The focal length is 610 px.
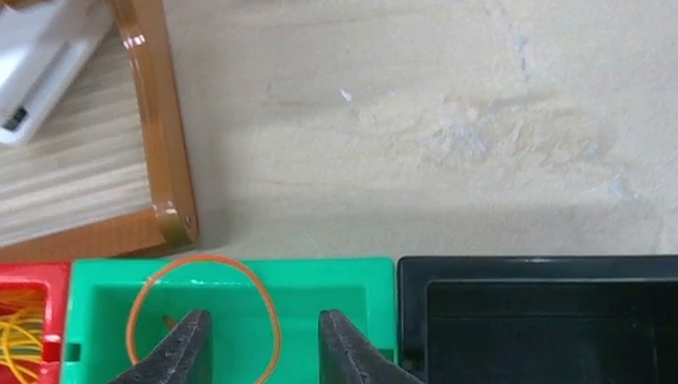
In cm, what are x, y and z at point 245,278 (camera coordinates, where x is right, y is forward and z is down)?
(-3.3, 21.3, 3.1)

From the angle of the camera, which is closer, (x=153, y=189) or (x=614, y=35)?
(x=153, y=189)

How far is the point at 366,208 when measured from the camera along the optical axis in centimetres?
30.3

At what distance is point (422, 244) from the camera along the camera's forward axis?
29.5 centimetres

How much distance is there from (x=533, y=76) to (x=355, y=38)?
0.301ft

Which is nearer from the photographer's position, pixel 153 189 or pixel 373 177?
pixel 153 189

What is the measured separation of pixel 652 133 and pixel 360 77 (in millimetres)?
140

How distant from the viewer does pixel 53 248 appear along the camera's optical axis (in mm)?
285

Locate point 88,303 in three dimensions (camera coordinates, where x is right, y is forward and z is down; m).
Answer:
(-0.092, 0.213, 0.041)

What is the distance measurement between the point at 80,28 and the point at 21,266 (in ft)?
0.457

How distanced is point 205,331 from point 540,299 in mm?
150

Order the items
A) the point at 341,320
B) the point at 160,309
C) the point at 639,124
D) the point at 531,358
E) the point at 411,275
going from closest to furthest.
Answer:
the point at 341,320, the point at 411,275, the point at 160,309, the point at 531,358, the point at 639,124

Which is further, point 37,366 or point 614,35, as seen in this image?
point 614,35

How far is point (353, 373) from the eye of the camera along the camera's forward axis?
0.322 feet

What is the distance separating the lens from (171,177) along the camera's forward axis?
0.276 metres

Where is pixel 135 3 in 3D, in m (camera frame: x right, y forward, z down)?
(-0.095, 0.284, -0.087)

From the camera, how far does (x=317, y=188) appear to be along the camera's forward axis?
1.012 ft

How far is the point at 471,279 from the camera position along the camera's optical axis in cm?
20.6

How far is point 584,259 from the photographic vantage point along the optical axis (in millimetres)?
207

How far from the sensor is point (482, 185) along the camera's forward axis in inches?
11.91

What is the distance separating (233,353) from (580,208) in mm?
175

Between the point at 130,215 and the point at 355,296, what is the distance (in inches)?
5.07

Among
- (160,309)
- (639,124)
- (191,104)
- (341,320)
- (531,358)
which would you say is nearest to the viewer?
(341,320)
